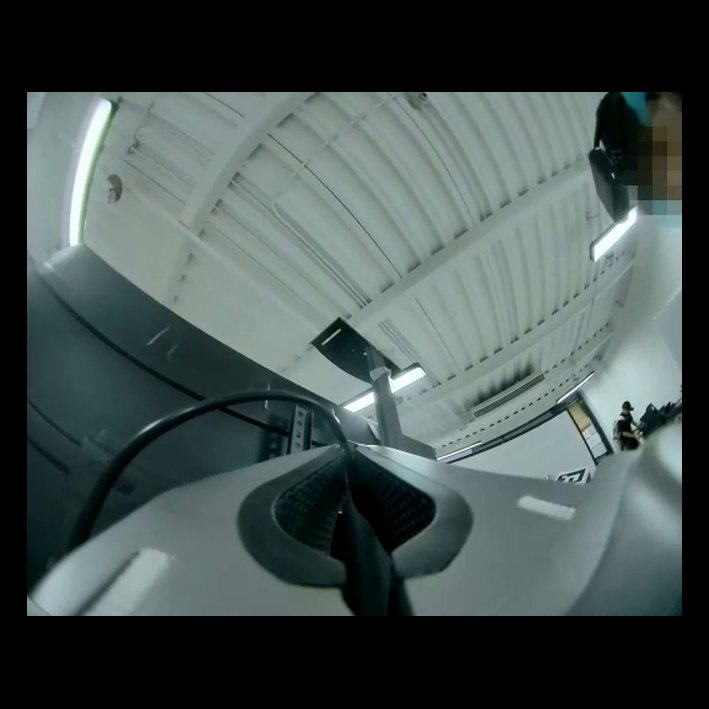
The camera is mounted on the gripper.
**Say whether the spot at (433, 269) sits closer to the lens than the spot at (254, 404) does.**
Nope.

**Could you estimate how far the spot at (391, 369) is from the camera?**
About 0.52 m.

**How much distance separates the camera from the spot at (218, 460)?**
About 0.16 m.

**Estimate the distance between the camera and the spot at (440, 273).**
About 1.25 m.

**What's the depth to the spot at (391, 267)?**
About 1.38 m.

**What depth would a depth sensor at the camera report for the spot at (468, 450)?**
About 4.17 m.

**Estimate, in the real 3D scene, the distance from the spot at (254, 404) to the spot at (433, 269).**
About 1.42 m.

